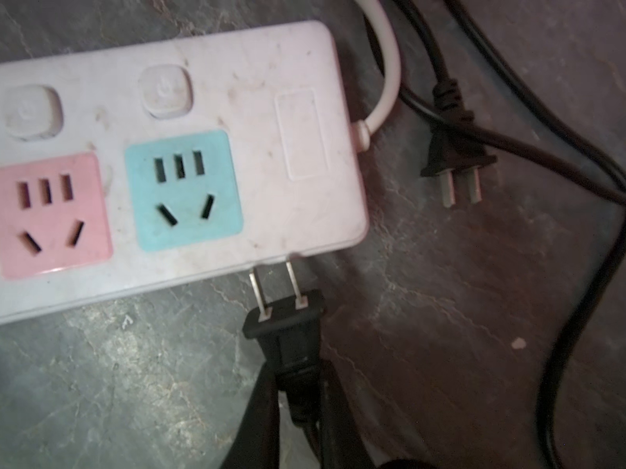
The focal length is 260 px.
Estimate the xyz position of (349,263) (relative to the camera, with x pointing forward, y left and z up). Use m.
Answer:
(0.124, -0.017, -0.012)

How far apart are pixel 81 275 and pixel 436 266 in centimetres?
14.2

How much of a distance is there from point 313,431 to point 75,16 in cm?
17.7

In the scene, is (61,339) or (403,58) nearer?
(61,339)

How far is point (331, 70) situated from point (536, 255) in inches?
5.18

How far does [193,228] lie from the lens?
0.086m

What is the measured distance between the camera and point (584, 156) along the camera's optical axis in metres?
0.143

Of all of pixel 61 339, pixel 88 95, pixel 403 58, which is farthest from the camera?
pixel 403 58

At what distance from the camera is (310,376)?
0.278 ft

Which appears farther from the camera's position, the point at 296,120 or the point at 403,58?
the point at 403,58

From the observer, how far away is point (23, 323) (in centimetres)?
10.2

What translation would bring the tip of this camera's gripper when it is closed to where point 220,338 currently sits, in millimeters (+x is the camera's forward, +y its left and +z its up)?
(18, 36, 7)

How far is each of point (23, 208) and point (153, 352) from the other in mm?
67

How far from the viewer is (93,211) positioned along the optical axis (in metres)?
0.081

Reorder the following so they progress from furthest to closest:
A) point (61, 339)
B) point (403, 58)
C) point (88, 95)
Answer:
point (403, 58) → point (61, 339) → point (88, 95)

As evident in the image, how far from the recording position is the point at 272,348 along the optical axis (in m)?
0.084

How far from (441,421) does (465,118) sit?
0.428 feet

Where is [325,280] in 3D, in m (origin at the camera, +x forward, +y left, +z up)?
(0.122, -0.005, -0.020)

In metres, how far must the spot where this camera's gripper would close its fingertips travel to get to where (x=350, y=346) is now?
0.034

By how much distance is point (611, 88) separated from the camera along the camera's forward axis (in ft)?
0.483

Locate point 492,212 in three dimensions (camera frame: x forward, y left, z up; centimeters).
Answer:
(13.5, -8.9, 1.1)

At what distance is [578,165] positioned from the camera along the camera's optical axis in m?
0.143

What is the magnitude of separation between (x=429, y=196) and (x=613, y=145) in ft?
0.349

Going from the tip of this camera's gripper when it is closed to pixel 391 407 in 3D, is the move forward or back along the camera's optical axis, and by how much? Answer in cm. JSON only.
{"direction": "forward", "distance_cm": 2.9}

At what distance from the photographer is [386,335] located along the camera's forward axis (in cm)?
12.6

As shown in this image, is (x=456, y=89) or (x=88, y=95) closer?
(x=88, y=95)

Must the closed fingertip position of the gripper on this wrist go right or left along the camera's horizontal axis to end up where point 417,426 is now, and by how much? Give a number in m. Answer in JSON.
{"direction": "right", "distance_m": 0.052}
